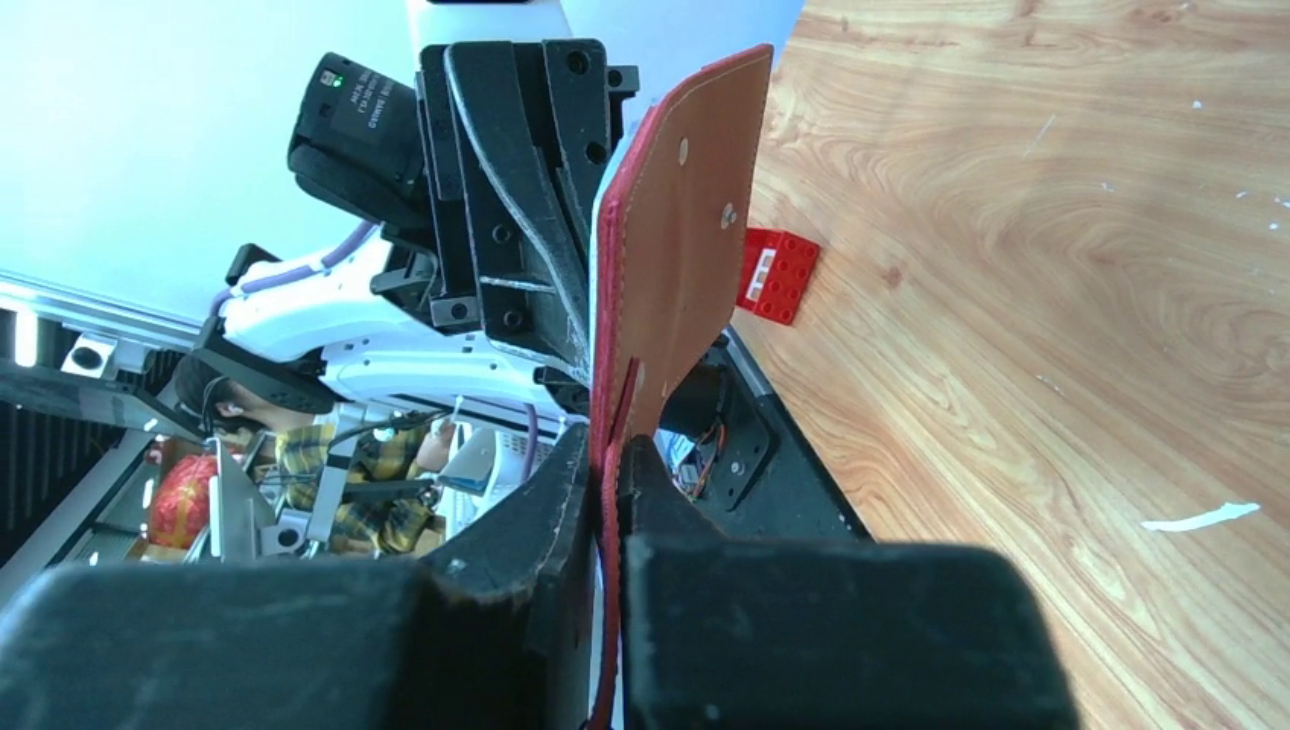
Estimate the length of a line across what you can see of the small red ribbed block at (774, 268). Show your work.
Actual size ≈ 6.3 cm
Opposite edges: (759, 315), (787, 232)
Size in pixels = √((787 - 759)² + (315 - 232)²) = 88 px
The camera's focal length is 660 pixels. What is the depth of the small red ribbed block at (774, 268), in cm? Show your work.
Depth = focal length · actual size / size in pixels = 660 · 6.3 / 88 = 47.2 cm
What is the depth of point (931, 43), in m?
0.422
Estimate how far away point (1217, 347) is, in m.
0.223
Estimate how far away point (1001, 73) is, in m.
0.356
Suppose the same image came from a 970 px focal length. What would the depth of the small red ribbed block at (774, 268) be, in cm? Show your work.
Depth = focal length · actual size / size in pixels = 970 · 6.3 / 88 = 69.4 cm
